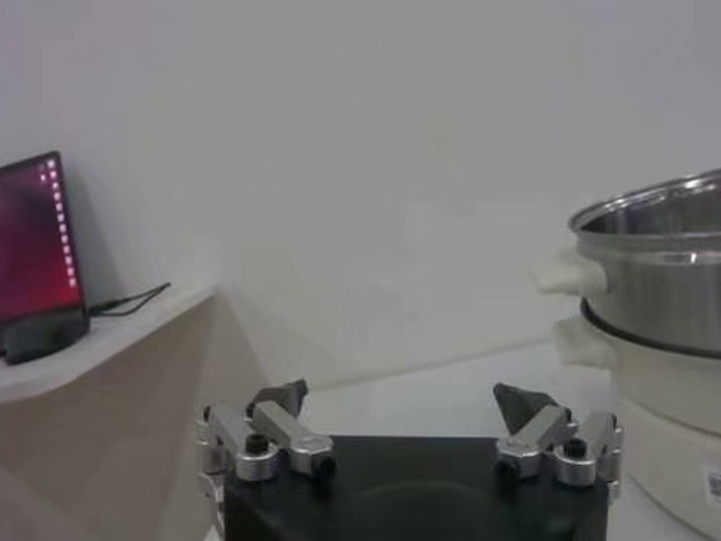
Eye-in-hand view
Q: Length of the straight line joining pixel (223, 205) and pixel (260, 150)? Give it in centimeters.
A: 10.0 centimeters
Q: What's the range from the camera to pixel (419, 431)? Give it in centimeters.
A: 56.6 centimeters
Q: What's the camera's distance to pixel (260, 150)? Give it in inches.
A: 28.1 inches
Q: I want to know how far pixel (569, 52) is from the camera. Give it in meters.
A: 0.621 meters
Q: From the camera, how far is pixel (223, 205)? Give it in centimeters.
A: 73.8 centimeters
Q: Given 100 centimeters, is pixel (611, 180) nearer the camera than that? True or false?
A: true
